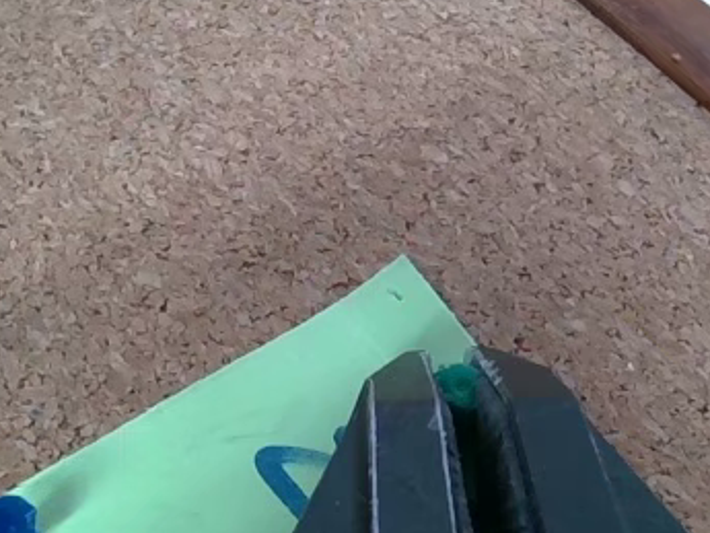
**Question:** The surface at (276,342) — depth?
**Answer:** The distance between the lens and the surface at (276,342) is 11.0 cm.

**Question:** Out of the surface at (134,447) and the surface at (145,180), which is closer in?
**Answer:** Checking the surface at (134,447) against the surface at (145,180), the one with less depth is the surface at (134,447).

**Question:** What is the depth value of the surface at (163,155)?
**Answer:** The surface at (163,155) has a depth from the camera of 12.8 cm.

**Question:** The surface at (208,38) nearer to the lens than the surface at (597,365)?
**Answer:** nope

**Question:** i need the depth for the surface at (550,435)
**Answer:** Relative to the camera, the surface at (550,435) sits at a depth of 7.2 cm.

